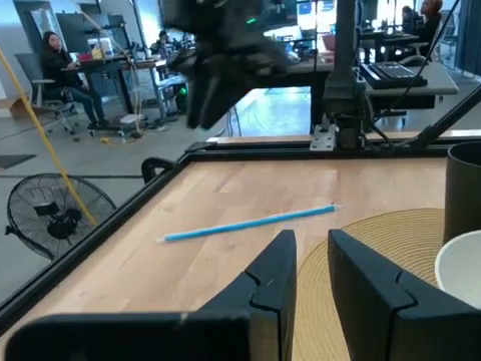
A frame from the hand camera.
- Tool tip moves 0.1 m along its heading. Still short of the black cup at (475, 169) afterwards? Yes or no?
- Yes
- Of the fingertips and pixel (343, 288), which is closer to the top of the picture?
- The fingertips
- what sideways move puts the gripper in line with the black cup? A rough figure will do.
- Right 0.18 m
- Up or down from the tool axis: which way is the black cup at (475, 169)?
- Down
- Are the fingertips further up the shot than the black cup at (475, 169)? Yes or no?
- No
